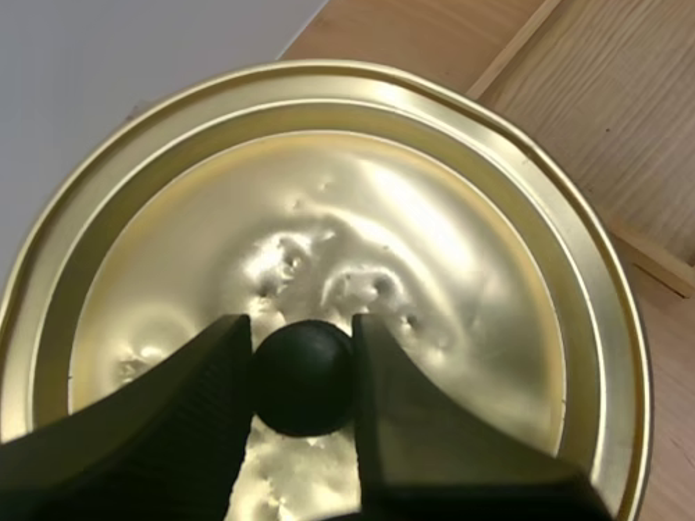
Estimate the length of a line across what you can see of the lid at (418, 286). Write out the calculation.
Actual span ~ 15.3 cm
Endpoints: (29, 235), (638, 316)
Span in pixels = sqrt((638 - 29)**2 + (316 - 235)**2) = 614 px
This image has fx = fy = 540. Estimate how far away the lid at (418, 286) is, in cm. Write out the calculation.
Distance from the camera = focal length * actual span / span in pixels = 540 * 15.3 / 614 = 13.5 cm
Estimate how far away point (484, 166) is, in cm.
14.2
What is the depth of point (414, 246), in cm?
14.5
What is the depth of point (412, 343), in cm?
14.0
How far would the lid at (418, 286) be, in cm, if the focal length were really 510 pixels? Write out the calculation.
Distance from the camera = focal length * actual span / span in pixels = 510 * 15.3 / 614 = 12.7 cm
